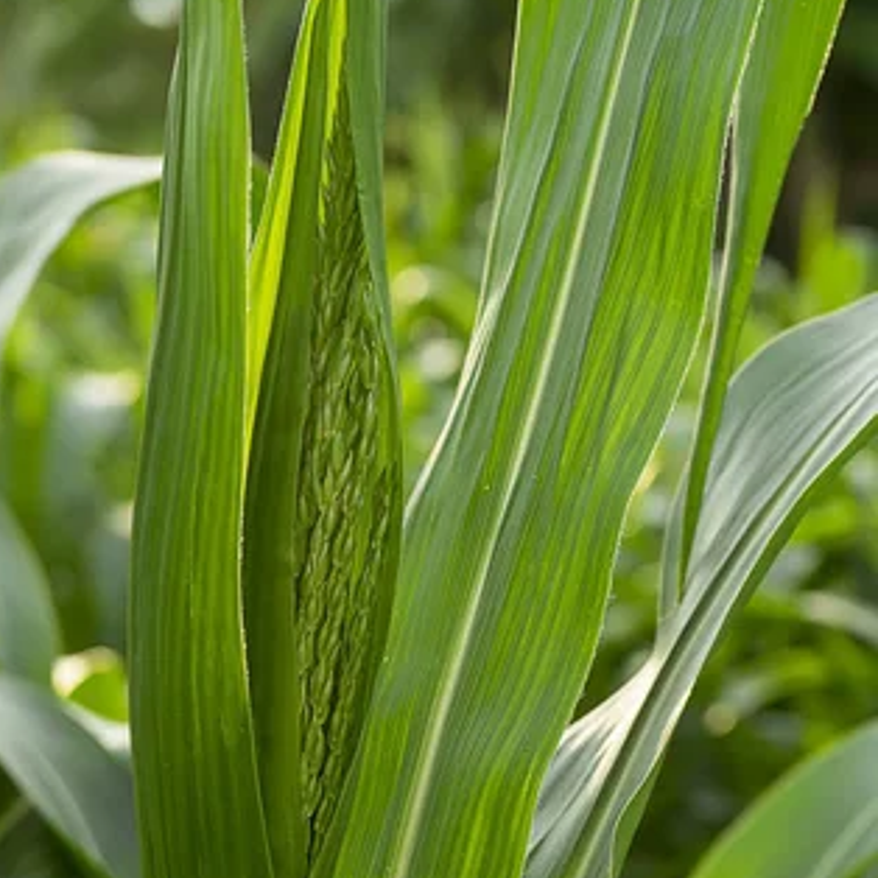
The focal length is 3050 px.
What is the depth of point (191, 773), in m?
0.92
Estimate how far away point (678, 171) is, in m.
0.96
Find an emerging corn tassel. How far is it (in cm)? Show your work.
Position in the image: (339, 499)
Edges: (311, 857), (345, 96)
Size in pixels = sqrt((345 - 311)**2 + (857 - 96)**2) = 762 px
Real size ~ 24.0 cm
Depth = focal length * real size / size in pixels = 3050 * 24.0 / 762 = 96.1 cm
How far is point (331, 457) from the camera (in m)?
0.96
